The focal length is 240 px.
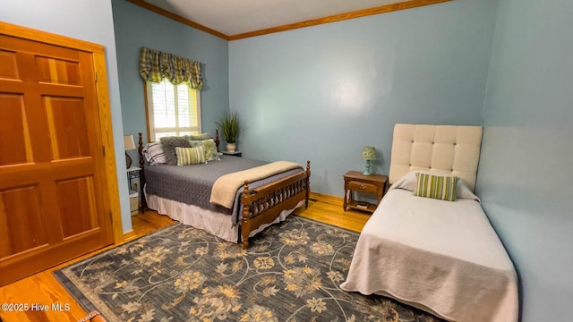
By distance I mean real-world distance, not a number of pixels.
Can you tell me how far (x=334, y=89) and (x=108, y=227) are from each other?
11.4 ft

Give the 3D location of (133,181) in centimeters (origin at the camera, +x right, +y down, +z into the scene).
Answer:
(-217, 29, 344)

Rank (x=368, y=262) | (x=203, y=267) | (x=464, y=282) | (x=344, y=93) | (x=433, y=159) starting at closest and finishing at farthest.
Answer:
(x=464, y=282)
(x=368, y=262)
(x=203, y=267)
(x=433, y=159)
(x=344, y=93)

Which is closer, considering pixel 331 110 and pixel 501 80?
pixel 501 80

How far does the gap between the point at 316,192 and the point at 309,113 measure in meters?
1.41

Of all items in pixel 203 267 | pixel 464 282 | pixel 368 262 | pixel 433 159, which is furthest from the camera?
pixel 433 159

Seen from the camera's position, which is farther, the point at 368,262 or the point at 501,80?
the point at 501,80

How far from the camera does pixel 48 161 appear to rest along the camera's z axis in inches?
81.2

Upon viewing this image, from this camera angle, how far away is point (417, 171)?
3016 millimetres

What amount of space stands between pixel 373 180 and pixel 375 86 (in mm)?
1380

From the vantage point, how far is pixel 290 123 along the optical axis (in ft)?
14.4

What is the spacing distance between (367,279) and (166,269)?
1.72 meters

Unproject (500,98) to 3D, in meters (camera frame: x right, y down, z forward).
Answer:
(2.03, -0.59, 2.29)

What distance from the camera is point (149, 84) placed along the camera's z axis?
3.54 metres

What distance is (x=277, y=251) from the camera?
251 cm

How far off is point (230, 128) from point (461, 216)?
3901mm

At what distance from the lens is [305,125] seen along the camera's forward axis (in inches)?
167

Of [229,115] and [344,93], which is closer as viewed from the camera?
[344,93]

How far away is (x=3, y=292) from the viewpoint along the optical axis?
184cm

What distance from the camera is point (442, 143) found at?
3.06m

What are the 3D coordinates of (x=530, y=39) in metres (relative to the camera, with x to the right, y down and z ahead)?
(1.75, -0.87, 1.74)

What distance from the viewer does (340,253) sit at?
8.21 ft

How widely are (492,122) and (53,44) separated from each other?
13.5ft
